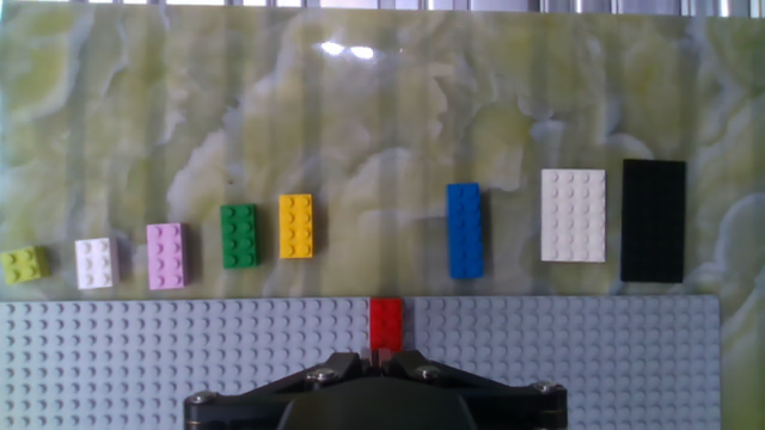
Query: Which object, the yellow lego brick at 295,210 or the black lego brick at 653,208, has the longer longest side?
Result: The black lego brick
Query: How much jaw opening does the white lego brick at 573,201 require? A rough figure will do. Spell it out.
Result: Three centimetres
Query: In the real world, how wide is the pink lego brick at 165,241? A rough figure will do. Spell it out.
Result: Two centimetres
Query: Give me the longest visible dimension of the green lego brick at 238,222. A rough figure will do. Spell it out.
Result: Three centimetres
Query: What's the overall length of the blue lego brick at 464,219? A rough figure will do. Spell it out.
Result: Five centimetres
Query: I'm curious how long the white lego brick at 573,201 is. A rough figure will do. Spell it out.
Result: Five centimetres
